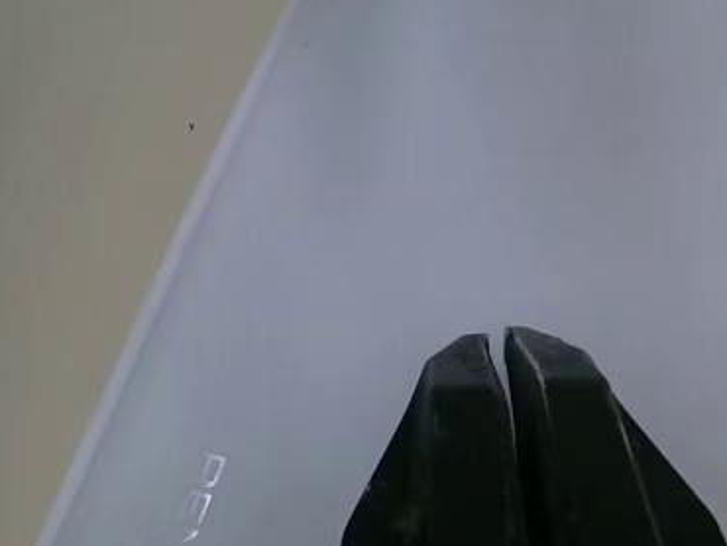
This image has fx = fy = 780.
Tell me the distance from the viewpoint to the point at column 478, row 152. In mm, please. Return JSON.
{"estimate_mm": 134}
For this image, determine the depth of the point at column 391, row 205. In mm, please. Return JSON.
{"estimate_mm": 130}
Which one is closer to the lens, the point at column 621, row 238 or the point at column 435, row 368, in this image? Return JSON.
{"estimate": "point at column 435, row 368"}
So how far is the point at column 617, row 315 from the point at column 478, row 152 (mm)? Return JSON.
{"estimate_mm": 37}
